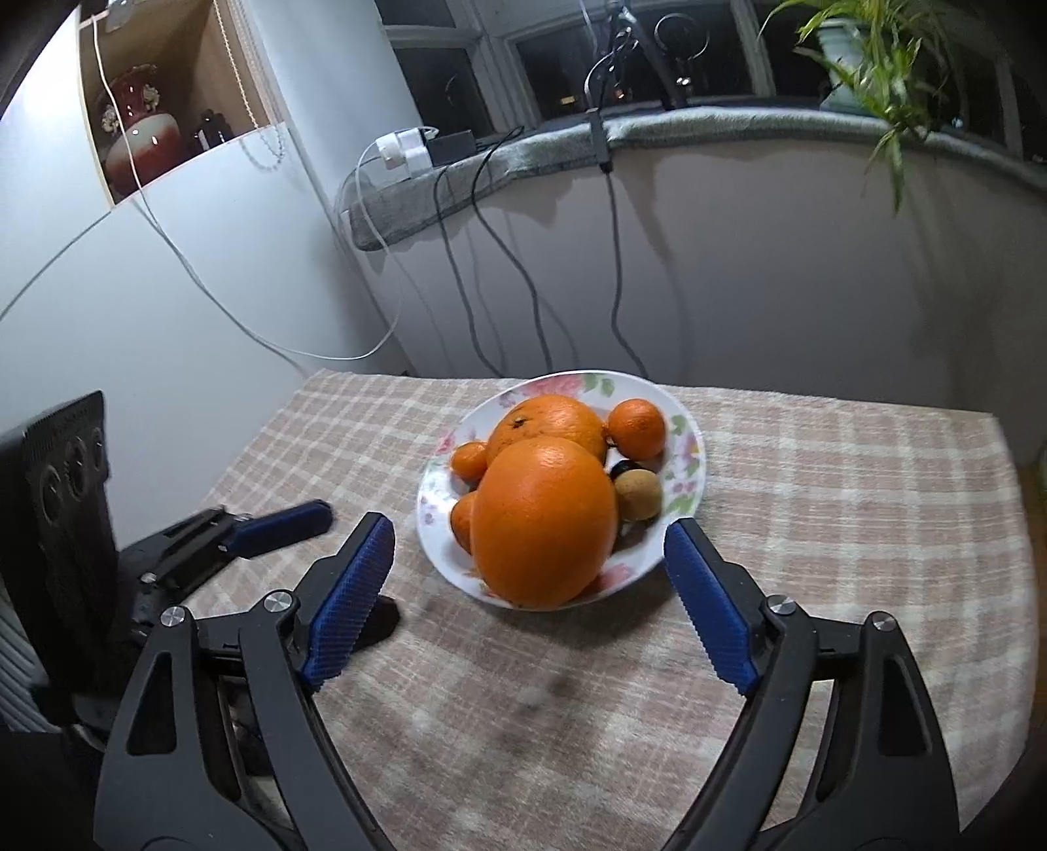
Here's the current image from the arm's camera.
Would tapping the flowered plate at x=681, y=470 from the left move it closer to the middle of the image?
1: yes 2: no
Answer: 2
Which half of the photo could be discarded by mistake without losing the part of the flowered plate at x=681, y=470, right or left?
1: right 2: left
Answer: 2
